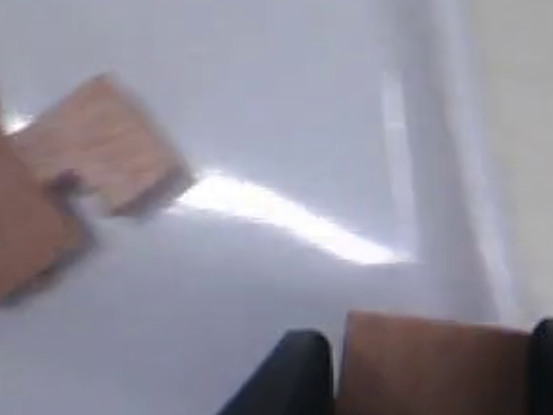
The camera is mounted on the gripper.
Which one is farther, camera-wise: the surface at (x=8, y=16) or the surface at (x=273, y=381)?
The surface at (x=8, y=16), I'd say.

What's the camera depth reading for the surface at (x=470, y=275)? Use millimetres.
About 194 mm.

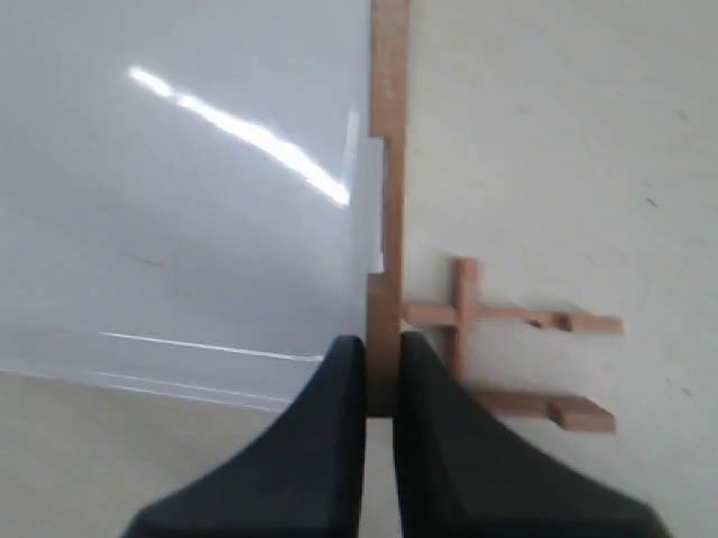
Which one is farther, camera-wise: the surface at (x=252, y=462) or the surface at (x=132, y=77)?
The surface at (x=132, y=77), I'd say.

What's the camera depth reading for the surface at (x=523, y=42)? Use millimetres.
About 212 mm.

